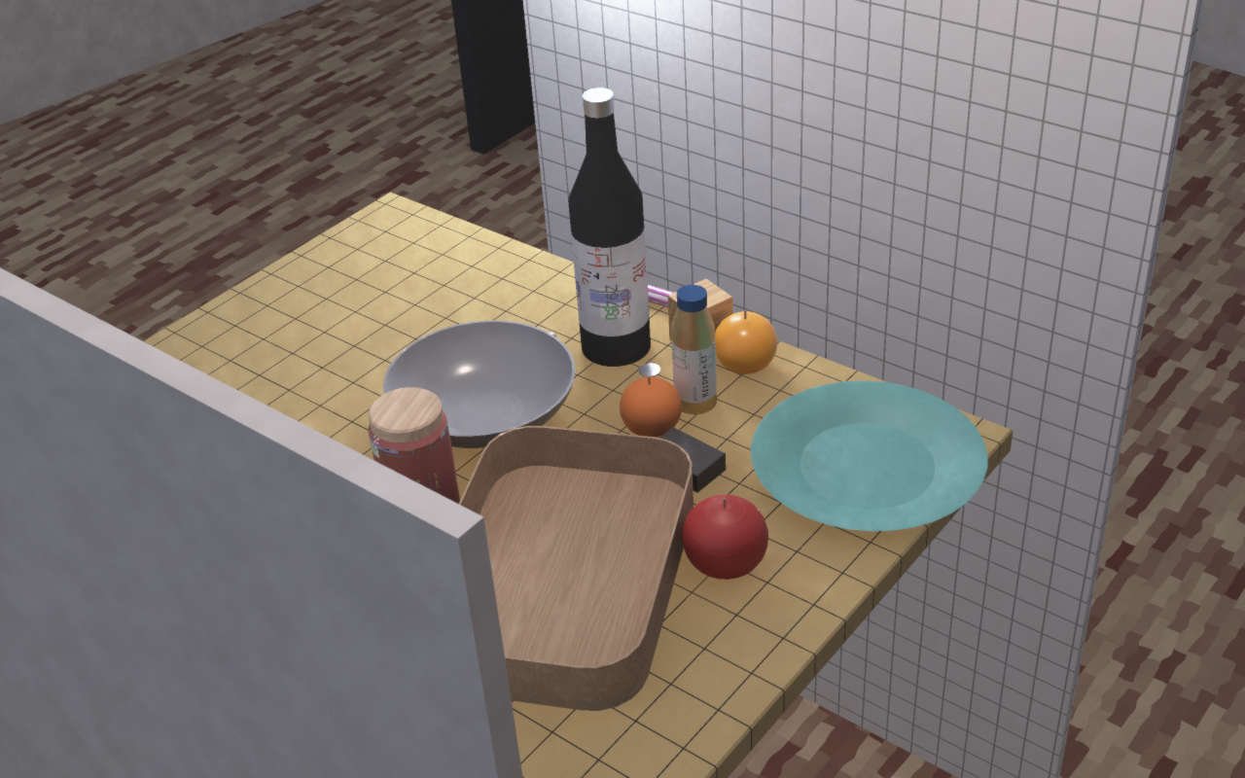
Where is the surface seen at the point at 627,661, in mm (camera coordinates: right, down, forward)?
(4, 221, 1226)

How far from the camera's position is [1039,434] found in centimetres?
187.5

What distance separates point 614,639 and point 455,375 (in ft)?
1.369

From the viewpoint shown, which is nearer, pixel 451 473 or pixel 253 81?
pixel 451 473

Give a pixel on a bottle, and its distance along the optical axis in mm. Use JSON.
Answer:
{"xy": [693, 351], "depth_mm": 1502}

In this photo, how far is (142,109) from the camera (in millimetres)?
4337

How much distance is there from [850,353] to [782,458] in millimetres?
566

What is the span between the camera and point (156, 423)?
0.949 metres

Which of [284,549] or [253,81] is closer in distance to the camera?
[284,549]

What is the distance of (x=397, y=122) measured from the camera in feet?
13.726

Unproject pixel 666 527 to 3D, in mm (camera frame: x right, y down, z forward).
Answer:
(41, 129, 1413)

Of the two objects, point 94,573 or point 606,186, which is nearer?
point 94,573

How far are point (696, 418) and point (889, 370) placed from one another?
0.514 m

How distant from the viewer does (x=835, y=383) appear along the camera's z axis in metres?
1.544

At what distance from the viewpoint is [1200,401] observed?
118.88 inches

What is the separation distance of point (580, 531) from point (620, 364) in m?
0.264

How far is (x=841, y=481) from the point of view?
144.9 cm

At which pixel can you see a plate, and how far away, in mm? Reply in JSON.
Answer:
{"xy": [869, 455], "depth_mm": 1477}

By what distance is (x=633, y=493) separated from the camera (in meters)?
1.454
